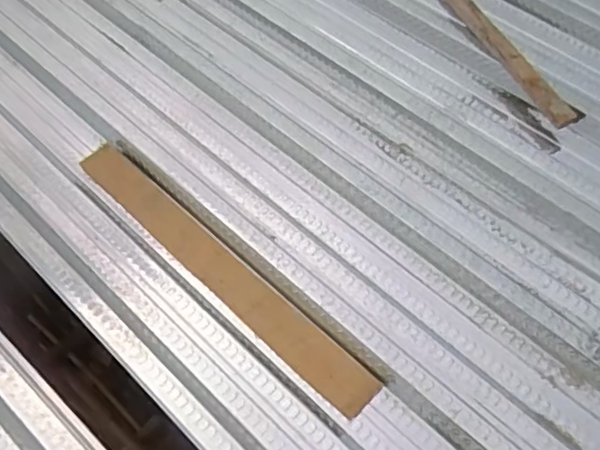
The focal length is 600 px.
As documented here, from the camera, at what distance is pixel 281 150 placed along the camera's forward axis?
176.0 centimetres

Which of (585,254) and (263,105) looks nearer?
(585,254)

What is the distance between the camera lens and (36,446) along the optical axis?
132.0cm

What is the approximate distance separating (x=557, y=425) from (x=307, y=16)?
1.52 meters

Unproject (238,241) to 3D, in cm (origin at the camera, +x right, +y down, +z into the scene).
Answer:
(-16.2, 4.4, 157.3)

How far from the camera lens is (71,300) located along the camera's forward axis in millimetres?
1521

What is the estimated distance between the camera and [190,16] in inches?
82.75

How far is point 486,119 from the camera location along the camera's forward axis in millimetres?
1760

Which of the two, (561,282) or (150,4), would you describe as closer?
(561,282)

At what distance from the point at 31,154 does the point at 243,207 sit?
0.68 m

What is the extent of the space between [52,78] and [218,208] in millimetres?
799

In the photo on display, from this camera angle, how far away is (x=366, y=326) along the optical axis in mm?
1409

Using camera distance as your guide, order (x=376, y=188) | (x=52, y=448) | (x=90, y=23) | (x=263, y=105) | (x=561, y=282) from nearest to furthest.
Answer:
1. (x=52, y=448)
2. (x=561, y=282)
3. (x=376, y=188)
4. (x=263, y=105)
5. (x=90, y=23)

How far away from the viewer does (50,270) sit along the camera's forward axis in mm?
1566

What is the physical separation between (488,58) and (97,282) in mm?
1355

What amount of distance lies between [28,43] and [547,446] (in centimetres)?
198.8

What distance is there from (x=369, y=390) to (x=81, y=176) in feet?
3.32

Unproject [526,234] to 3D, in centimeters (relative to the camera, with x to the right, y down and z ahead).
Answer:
(60.4, 2.5, 157.3)

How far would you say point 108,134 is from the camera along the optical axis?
5.910ft

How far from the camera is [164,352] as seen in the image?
1424 mm

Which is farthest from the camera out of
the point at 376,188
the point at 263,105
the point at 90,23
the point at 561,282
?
the point at 90,23

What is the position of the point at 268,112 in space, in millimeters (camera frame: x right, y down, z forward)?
(-95, -338, 1803)

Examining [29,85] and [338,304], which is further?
[29,85]
